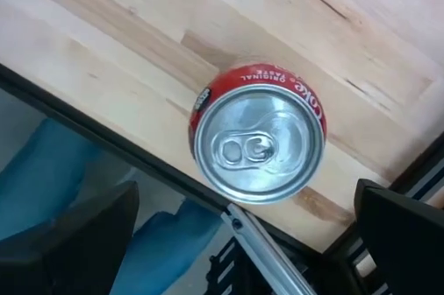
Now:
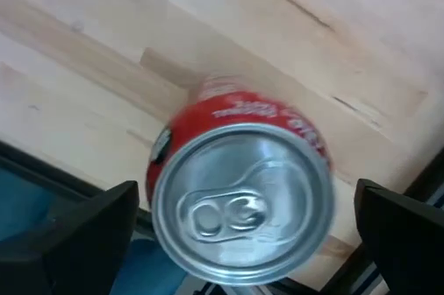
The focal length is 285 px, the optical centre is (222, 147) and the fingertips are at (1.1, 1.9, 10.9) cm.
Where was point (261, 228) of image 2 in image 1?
[269, 162]
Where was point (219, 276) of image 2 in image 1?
[237, 196]
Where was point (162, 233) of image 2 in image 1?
[200, 161]
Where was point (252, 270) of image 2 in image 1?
[261, 194]
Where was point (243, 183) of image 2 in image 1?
[258, 127]
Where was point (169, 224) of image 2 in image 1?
[205, 155]
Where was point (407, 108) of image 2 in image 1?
[414, 94]
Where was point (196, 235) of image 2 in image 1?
[223, 163]
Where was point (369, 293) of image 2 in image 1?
[363, 259]
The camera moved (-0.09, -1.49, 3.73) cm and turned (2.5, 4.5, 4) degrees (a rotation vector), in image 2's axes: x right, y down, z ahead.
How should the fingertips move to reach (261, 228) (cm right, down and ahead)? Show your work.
In image 1: (269, 162)
Lens distortion: small
Without the rotation = (269, 162) rotated by (-2.5, -4.5, -4) degrees = (248, 172)
Parallax in y = 172 - 228 = -56 px
Pixels from centre = 172 - 147 = 25 px
Depth = (focal length * move down - pixels from centre * move ahead) / parallax = (285 * (-1.49) - 25 * 3.73) / (-56) = (-424.65 - 93.25) / (-56) = -517.9 / (-56) = 9.2 cm
Right of the camera = (x - centre x) * depth / focal length = (261 - 222) * 9.2 / 285 = 1.3 cm
Down from the camera = (y - centre y) * depth / focal length = (228 - 147) * 9.2 / 285 = 2.6 cm
From the fingertips = (right, down, depth) - fingertips = (1.3, 2.6, 9.2) - (1.1, 1.9, 10.9) = (0.2, 0.7, -1.7) cm
Would the fingertips close on that exact spot? yes
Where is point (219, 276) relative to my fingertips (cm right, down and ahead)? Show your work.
In image 1: (237, 196)
Lens distortion: small
Without the rotation = (237, 196) rotated by (-2.5, -4.5, -4) degrees = (218, 208)
Parallax in y = 208 - 276 = -68 px
Pixels from centre = 208 - 147 = 61 px
Depth = (focal length * move down - pixels from centre * move ahead) / parallax = (285 * (-1.49) - 61 * 3.73) / (-68) = (-424.65 - 227.53) / (-68) = -652.18 / (-68) = 9.6 cm
Right of the camera = (x - centre x) * depth / focal length = (219 - 222) * 9.6 / 285 = -0.1 cm
Down from the camera = (y - centre y) * depth / focal length = (276 - 147) * 9.6 / 285 = 4.3 cm
From the fingertips = (right, down, depth) - fingertips = (-0.1, 4.3, 9.6) - (1.1, 1.9, 10.9) = (-1.2, 2.4, -1.3) cm
Would the fingertips close on that exact spot? no
